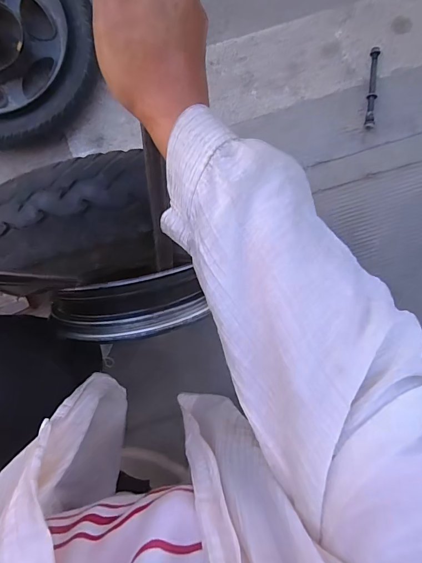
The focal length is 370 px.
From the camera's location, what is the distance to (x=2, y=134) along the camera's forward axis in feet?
2.064

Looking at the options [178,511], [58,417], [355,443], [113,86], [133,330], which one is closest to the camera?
[355,443]

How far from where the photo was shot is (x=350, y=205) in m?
0.724

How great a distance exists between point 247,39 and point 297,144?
0.217 metres

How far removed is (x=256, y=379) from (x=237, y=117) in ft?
2.021

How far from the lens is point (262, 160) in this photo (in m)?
0.212

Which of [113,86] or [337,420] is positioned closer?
[337,420]

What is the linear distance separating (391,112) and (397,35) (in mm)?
139

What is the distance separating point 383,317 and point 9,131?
0.672 metres

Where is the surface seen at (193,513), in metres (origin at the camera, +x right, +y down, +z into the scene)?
(-0.010, 0.129, 0.205)

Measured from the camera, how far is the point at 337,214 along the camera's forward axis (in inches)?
28.37

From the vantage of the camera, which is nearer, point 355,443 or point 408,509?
point 408,509

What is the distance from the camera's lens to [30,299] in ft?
2.209

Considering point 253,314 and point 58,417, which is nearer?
point 253,314

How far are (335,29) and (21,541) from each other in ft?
2.792

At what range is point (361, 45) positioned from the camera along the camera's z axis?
0.700 meters

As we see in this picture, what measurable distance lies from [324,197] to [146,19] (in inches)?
22.00

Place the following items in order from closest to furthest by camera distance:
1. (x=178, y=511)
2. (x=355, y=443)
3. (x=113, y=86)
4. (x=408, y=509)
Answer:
(x=408, y=509) → (x=355, y=443) → (x=178, y=511) → (x=113, y=86)

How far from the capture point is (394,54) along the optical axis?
0.703m

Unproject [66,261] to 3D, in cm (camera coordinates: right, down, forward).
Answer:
(-14.5, -2.0, 37.2)

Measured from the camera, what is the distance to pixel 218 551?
0.584 ft

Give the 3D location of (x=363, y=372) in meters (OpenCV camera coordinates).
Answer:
(0.075, 0.045, 0.183)

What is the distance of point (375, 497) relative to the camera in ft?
0.543
